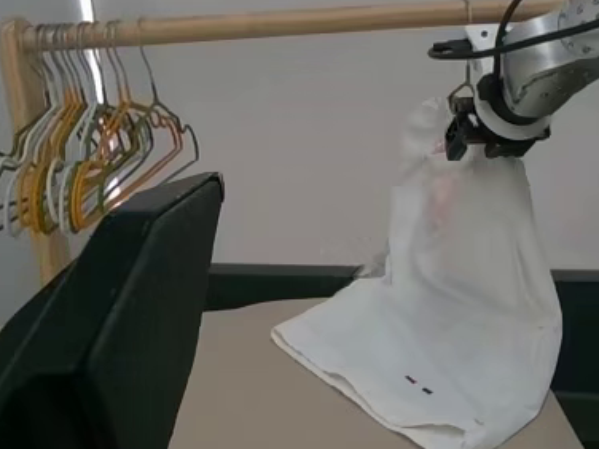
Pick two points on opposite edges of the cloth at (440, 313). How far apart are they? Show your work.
Real span ≈ 25.1 cm
Edge pixels: (372, 418), (527, 183)
Apparent span = √((527 − 372)² + (418 − 183)²) = 282 px
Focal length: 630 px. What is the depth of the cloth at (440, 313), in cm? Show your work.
Distance = focal length × real span ÷ apparent span = 630 × 25.1 ÷ 282 = 56.1 cm
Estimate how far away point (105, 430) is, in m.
0.065
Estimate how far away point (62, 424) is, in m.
0.063
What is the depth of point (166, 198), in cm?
8.6
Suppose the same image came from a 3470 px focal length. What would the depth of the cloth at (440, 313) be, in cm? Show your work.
Distance = focal length × real span ÷ apparent span = 3470 × 25.1 ÷ 282 = 308.9 cm
